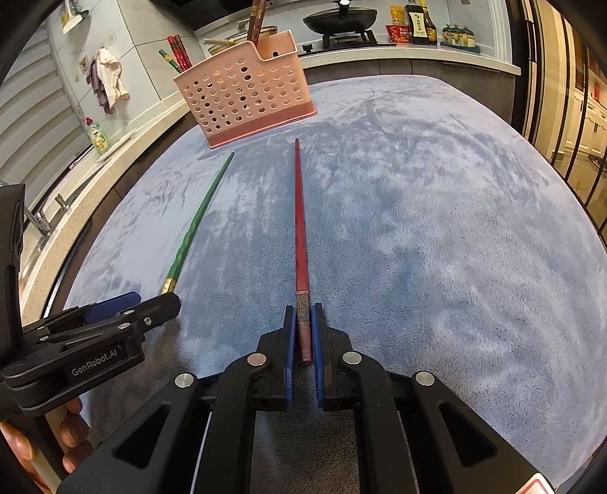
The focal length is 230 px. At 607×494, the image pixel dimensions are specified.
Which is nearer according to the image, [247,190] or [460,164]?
[460,164]

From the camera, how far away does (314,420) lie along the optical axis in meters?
0.089

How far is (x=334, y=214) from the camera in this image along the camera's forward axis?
6.43 inches

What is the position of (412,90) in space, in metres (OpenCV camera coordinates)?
(0.190, -0.292, 0.308)

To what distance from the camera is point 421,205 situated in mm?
145

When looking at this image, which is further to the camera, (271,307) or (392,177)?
(392,177)

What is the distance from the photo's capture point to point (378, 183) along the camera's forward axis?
0.170m

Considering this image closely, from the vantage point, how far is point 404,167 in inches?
6.86

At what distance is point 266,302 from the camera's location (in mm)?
136

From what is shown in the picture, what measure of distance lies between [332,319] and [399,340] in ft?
0.119

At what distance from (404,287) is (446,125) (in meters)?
0.221

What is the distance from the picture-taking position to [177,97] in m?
0.730

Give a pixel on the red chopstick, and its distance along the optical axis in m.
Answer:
(299, 228), 0.161 m

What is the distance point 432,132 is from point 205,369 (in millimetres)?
293

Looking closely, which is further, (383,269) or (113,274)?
(113,274)

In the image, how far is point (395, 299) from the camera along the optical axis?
4.49 inches

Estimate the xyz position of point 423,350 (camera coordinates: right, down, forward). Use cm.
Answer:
(5.5, 4.4, 9.4)
